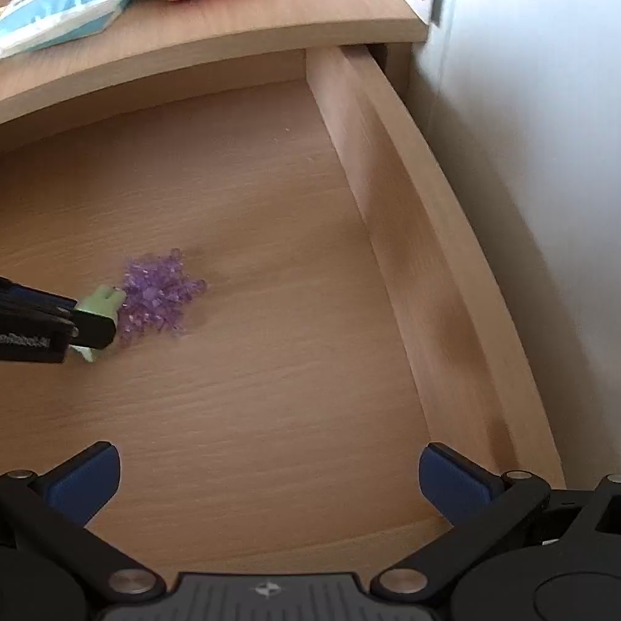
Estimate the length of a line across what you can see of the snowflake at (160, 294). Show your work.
Actual size ≈ 4.7 cm
Endpoints: (121, 303), (206, 284)
Size in pixels = √((206 − 121)² + (303 − 284)²) = 87 px
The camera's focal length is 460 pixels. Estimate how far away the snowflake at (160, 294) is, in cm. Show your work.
Depth = focal length × actual size ÷ size in pixels = 460 × 4.7 ÷ 87 = 24.9 cm
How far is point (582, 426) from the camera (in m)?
0.163
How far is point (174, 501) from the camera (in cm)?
19.5
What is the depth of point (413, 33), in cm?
21.6
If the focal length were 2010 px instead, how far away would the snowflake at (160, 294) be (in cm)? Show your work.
Depth = focal length × actual size ÷ size in pixels = 2010 × 4.7 ÷ 87 = 108.6 cm
